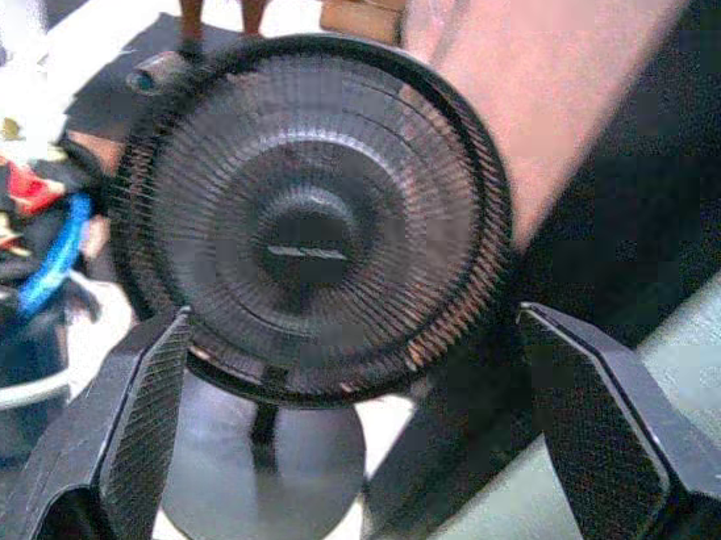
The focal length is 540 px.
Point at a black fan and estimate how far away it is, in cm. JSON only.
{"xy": [309, 192], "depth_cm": 44.4}
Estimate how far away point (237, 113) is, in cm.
42.3
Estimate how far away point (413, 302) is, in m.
0.489
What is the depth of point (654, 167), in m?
0.305
